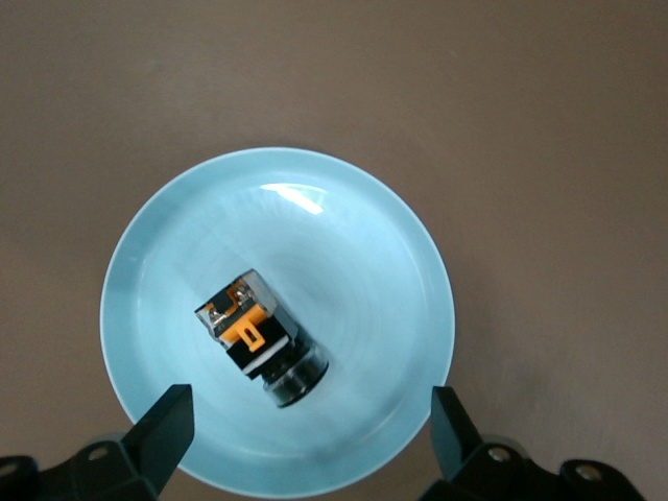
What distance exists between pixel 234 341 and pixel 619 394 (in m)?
0.221

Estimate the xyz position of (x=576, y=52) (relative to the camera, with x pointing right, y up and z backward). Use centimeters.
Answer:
(13.3, 11.2, -22.2)

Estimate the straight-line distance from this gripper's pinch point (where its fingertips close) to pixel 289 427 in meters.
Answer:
0.077

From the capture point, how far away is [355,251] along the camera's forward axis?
0.223 meters

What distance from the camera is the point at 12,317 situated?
232 millimetres

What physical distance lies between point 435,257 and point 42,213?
221 millimetres

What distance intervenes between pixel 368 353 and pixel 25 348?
0.199 m

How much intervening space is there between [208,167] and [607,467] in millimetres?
201

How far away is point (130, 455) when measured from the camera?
0.111 m

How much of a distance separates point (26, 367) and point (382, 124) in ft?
0.814

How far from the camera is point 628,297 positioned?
9.04 inches

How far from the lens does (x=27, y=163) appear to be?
0.742 ft

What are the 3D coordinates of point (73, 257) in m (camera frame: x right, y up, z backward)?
(-0.151, -0.001, -0.229)

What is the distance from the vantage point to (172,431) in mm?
133

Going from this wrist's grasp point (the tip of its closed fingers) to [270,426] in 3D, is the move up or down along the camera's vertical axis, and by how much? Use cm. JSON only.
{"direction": "down", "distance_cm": 3.6}

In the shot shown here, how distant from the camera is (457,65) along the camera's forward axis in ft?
0.729

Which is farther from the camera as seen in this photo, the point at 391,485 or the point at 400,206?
the point at 391,485

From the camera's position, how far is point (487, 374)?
233 millimetres

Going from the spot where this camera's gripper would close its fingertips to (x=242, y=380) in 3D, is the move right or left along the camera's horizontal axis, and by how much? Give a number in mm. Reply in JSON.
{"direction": "left", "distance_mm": 43}

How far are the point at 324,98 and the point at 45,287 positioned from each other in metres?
0.192

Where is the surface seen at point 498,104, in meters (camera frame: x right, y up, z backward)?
(0.090, 0.084, -0.224)

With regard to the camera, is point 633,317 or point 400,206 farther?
point 633,317

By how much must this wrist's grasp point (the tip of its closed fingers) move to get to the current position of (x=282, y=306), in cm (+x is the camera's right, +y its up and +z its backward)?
(-1.9, 3.5, -5.4)

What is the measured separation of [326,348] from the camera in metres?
0.228

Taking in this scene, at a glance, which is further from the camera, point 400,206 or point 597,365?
point 597,365
